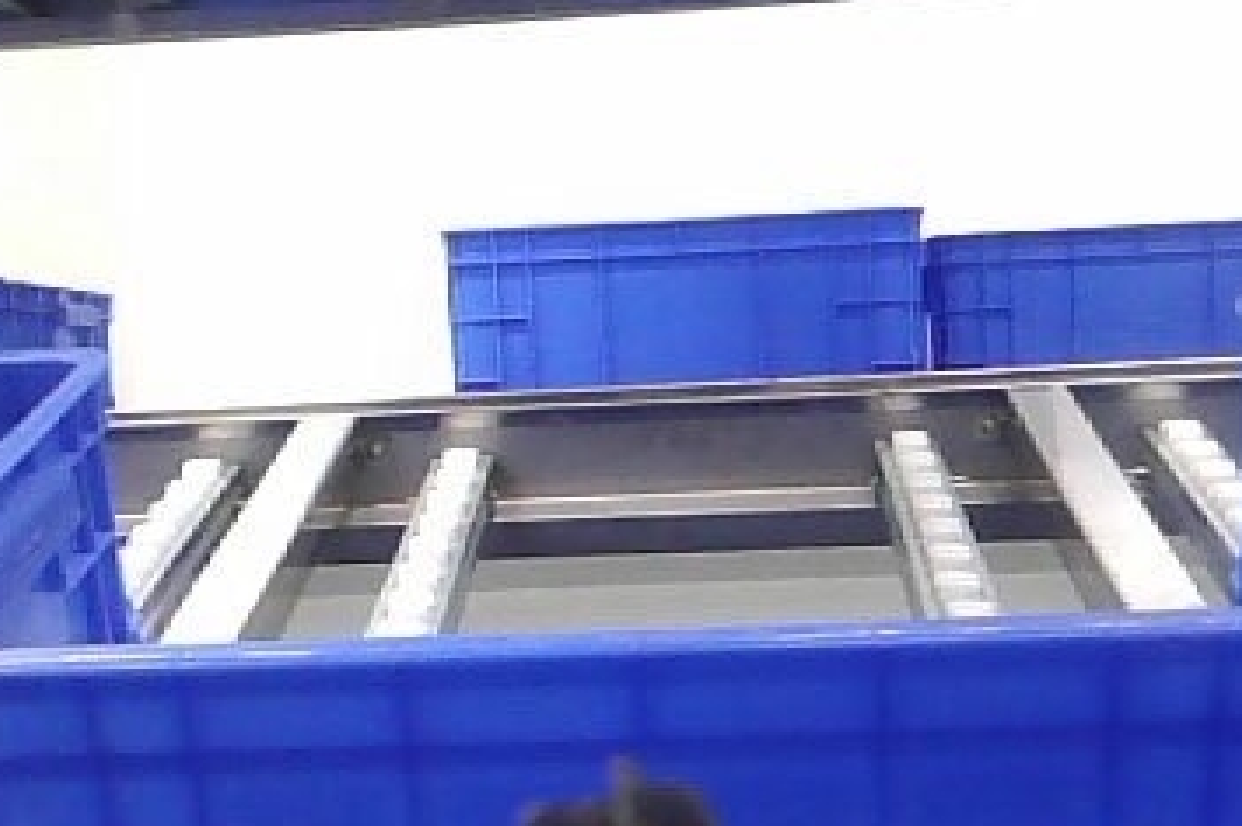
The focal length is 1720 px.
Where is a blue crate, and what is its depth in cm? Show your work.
Pixel: (767, 292)
Edge pixels: (453, 312), (917, 288)
Apparent span = √((917 − 453)² + (312 − 288)²) = 465 px
True span ≈ 41.4 cm
Distance = focal length × true span / apparent span = 1720 × 41.4 / 465 = 153.1 cm
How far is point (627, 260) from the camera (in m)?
1.532
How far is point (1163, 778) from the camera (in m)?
0.499
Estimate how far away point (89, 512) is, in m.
0.782
